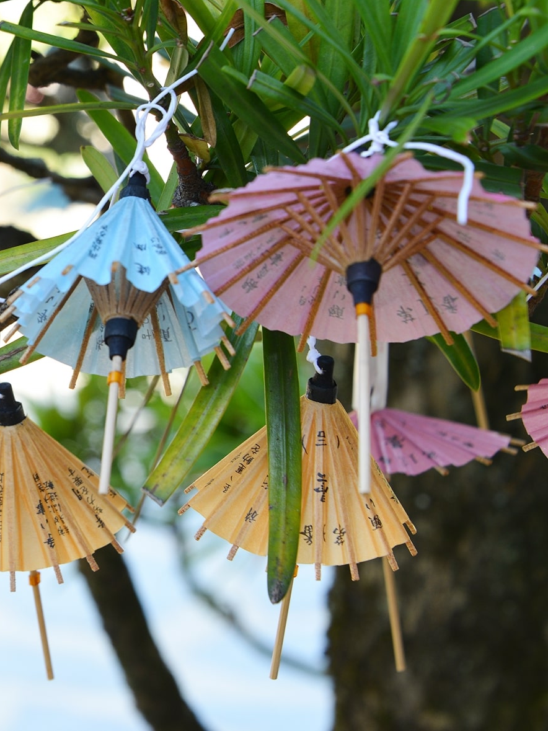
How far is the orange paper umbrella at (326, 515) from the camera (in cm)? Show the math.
Edges: (328, 356), (271, 676)
True size ≈ 10.5 cm
Apparent size = √((328 - 271)² + (676 - 356)²) = 325 px
Focal length ≈ 2610 px
Distance = focal length · true size / apparent size = 2610 · 10.5 / 325 = 84.3 cm
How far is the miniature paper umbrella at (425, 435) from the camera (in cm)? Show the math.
Edges: (379, 351), (511, 450)
True size ≈ 5.3 cm
Apparent size = √((511 - 379)² + (450 - 351)²) = 165 px
Distance = focal length · true size / apparent size = 2610 · 5.3 / 165 = 83.8 cm
